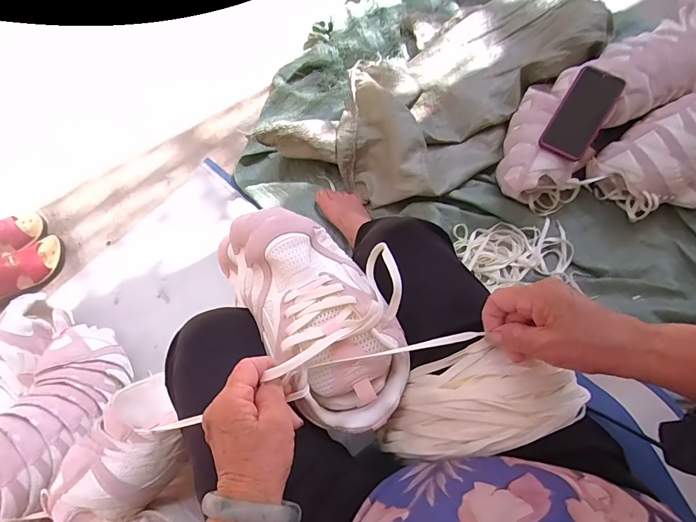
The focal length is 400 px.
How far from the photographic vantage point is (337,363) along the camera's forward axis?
350 millimetres

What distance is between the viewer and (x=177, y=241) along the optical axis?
33.22 inches

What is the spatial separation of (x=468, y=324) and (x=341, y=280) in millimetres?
122

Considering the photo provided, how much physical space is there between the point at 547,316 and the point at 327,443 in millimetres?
215

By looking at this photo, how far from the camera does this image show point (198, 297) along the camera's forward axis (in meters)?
0.798

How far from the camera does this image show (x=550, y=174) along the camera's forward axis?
0.769 meters

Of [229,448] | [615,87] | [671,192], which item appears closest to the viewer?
[229,448]

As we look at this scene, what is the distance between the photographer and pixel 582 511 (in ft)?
0.864

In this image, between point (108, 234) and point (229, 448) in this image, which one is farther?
point (108, 234)

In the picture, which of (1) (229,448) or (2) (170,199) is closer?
(1) (229,448)

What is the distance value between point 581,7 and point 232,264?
852mm

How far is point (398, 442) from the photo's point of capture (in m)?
0.373

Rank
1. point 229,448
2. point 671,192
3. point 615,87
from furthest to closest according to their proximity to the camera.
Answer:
point 671,192 > point 615,87 > point 229,448

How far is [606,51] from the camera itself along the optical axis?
0.853 meters

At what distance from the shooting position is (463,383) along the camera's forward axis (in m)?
0.346

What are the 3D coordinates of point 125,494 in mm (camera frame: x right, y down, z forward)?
(-251, 262, 424)

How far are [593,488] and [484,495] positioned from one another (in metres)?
0.077

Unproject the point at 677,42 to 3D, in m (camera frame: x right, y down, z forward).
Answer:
(0.622, -0.412, 0.799)

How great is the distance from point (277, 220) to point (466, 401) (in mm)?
243

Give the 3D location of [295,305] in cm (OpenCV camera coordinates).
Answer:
(-4.9, 4.1, 35.9)

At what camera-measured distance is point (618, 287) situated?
2.546 feet

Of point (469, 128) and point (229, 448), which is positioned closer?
point (229, 448)

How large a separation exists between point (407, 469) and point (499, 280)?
52.7cm
